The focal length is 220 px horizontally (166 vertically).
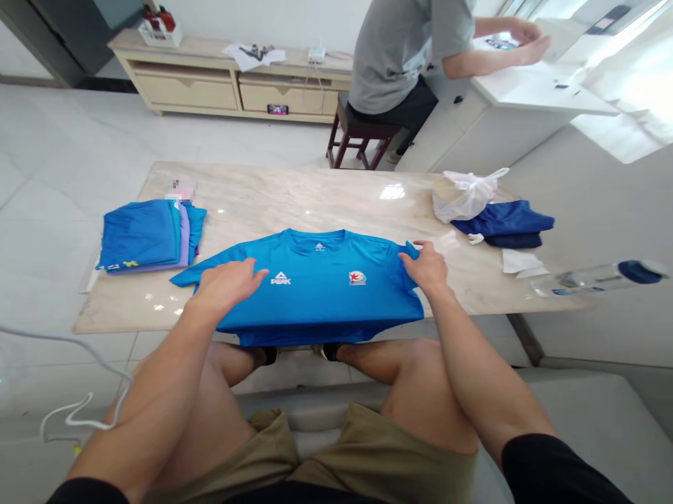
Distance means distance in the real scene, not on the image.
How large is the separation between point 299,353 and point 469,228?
34.41 inches

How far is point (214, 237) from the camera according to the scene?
580 millimetres

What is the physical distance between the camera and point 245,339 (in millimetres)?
664

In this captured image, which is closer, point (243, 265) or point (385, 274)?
point (243, 265)

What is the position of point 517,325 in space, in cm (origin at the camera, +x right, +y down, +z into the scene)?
(86.1, 47.0, 114.5)

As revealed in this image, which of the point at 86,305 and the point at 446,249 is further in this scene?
the point at 446,249

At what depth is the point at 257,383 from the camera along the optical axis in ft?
2.553

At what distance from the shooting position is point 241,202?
0.657m

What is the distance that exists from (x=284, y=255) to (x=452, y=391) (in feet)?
1.561

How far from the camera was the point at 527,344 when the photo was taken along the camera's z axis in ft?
3.575

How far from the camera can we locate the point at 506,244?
76.3cm

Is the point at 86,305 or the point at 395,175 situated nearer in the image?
the point at 86,305

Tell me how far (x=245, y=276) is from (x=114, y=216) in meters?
0.454

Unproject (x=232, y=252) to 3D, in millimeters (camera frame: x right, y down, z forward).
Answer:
(-282, 2, 561)

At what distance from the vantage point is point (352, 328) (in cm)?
73.5

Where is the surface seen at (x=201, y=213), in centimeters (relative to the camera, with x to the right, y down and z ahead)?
(-38.9, -14.6, 59.0)

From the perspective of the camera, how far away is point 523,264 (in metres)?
0.702

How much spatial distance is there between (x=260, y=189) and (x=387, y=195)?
0.433 meters

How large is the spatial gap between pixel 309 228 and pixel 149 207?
0.419 metres

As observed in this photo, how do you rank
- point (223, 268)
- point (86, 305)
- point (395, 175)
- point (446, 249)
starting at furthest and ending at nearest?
point (395, 175) > point (446, 249) > point (86, 305) > point (223, 268)

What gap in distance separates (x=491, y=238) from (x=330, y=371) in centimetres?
85.7

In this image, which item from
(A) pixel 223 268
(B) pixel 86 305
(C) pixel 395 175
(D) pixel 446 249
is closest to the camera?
(A) pixel 223 268

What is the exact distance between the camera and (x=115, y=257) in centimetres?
44.7
